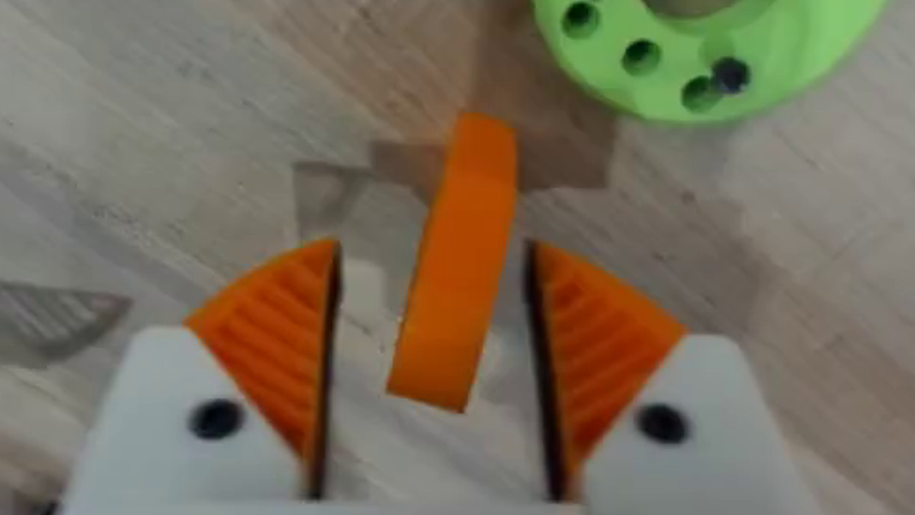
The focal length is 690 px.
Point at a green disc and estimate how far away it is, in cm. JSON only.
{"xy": [705, 68], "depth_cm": 18.2}
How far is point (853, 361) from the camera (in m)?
0.25
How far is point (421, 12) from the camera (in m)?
0.20
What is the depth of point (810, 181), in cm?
21.9
